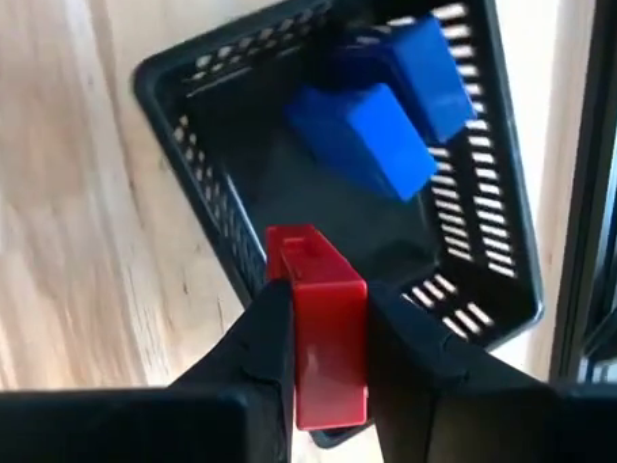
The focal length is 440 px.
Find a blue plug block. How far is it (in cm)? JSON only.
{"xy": [353, 124], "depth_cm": 12.4}
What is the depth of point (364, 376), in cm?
8.9
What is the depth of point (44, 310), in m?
0.17
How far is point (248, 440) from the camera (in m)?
0.04
